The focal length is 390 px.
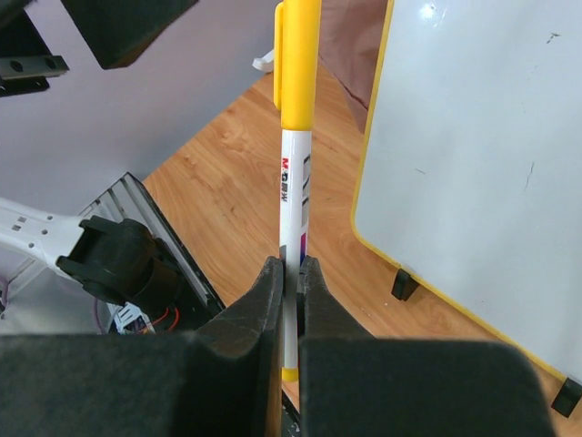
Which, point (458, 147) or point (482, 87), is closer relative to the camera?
point (482, 87)

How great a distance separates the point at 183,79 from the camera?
2.324ft

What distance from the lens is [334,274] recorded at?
0.45 metres

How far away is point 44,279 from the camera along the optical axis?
2.235ft

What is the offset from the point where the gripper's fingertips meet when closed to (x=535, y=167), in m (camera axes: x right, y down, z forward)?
(0.169, -0.054, 0.114)

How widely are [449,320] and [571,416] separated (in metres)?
0.12

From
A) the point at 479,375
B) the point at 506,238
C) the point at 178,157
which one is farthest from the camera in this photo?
the point at 178,157

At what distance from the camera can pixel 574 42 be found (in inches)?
8.91

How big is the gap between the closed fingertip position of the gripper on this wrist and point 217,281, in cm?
38.8

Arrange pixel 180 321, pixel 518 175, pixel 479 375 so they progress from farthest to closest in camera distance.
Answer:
pixel 180 321 > pixel 518 175 > pixel 479 375

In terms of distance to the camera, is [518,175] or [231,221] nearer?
[518,175]

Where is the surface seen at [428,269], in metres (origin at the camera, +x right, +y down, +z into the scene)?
(0.130, 0.047, 0.361)

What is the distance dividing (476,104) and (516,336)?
0.619 feet

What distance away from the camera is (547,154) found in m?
0.25

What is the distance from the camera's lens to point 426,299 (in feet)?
1.28

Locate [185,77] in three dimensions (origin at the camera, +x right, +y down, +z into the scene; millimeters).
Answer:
(-189, -252, 707)

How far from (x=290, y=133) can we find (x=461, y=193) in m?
0.23

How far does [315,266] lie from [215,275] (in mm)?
413

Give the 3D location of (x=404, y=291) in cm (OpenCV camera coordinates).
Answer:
(11.1, 7.2, 37.8)

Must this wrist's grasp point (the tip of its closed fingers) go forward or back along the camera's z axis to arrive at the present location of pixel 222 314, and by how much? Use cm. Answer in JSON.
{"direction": "back", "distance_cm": 5.8}

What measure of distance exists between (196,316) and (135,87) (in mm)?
414

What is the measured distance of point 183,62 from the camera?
69.3 centimetres

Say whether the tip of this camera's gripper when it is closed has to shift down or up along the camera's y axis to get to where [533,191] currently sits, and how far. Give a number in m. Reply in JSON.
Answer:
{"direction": "up", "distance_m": 0.038}

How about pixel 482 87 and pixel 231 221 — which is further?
pixel 231 221

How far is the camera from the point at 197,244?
57.1cm

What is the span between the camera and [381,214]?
0.39m

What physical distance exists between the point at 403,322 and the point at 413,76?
0.23 metres
